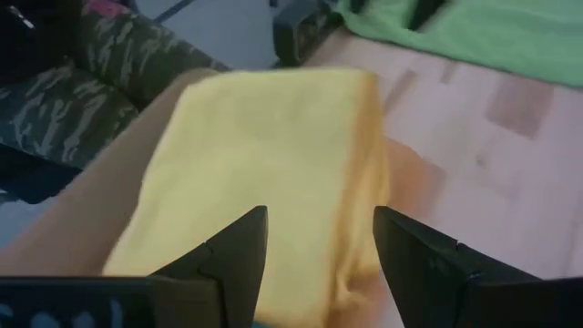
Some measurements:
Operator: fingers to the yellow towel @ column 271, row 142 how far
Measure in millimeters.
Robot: 88
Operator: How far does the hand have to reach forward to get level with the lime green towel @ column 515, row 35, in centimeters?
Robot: 27
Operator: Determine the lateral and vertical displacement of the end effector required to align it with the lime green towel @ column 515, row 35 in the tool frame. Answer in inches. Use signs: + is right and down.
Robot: [+9, -3]
